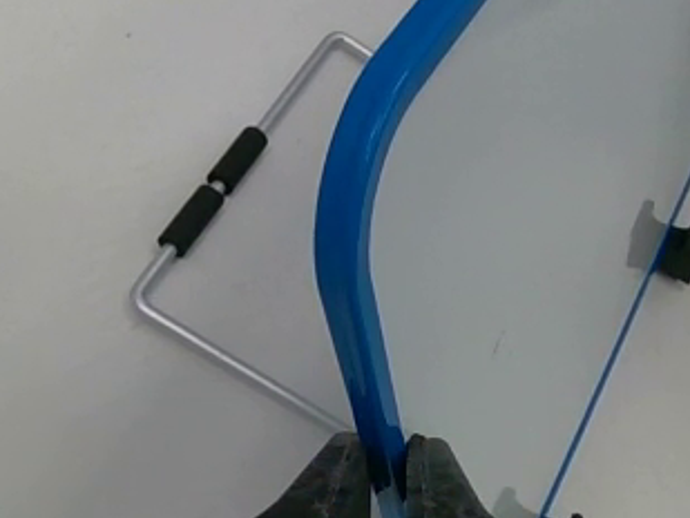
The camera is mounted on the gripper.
**Question:** Depth of the point at x=472, y=121 from the viewer in m?
**Answer:** 0.136 meters

**Question:** Looking at this photo, is the point at x=456, y=367 or the point at x=3, y=228 farther from where the picture was taken?
**Answer:** The point at x=3, y=228

**Question:** I need to know: is the point at x=48, y=233 over 0.14 meters from the camera? Write 1 for yes and 0 for no.
**Answer:** 1

